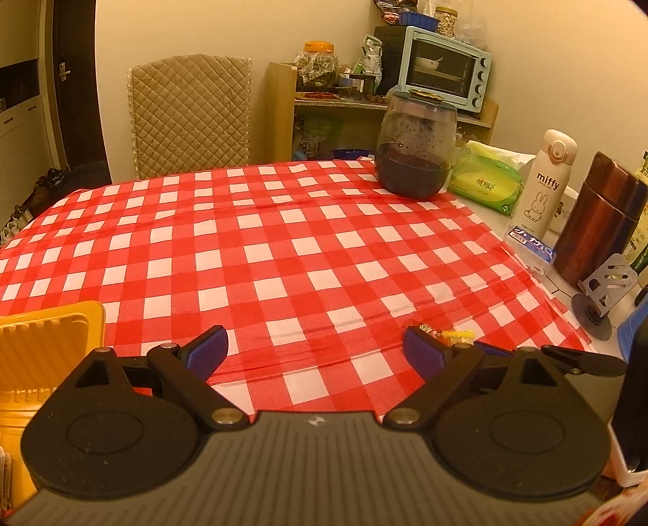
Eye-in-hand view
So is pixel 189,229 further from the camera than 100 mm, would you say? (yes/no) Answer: Yes
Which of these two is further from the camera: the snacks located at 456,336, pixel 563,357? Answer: The snacks located at 456,336
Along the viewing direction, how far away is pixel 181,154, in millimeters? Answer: Around 962 mm
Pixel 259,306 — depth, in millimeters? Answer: Around 270 mm
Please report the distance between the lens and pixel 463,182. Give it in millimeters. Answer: Around 502 mm
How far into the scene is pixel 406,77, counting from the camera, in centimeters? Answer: Around 95.8 cm
